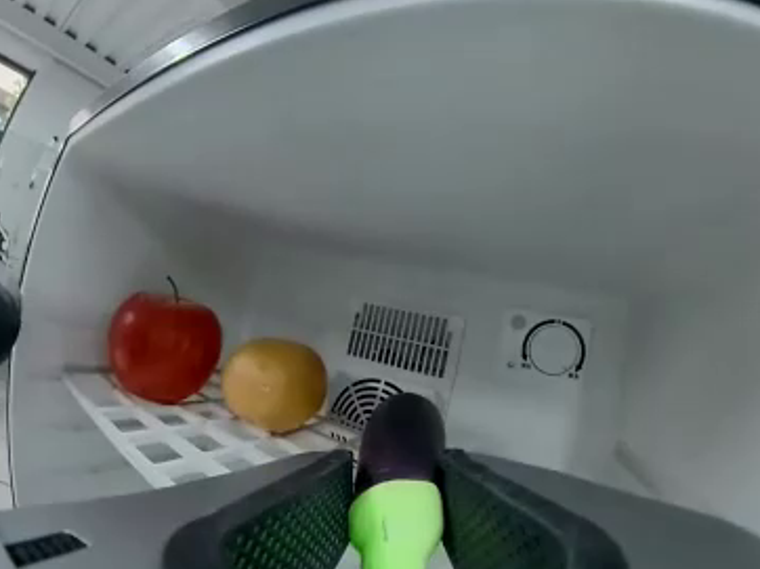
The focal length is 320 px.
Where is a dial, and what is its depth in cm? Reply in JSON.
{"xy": [555, 349], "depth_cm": 21.0}
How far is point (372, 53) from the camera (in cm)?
6.6
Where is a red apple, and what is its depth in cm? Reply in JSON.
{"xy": [162, 349], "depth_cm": 16.7}
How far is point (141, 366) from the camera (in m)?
0.162
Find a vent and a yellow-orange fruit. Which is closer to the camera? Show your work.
Vent: at (402, 336), depth ~ 25.5 cm
Yellow-orange fruit: at (273, 381), depth ~ 16.9 cm
Comparison: 16.9 < 25.5
Closer to the camera: yellow-orange fruit
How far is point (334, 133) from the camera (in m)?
0.103
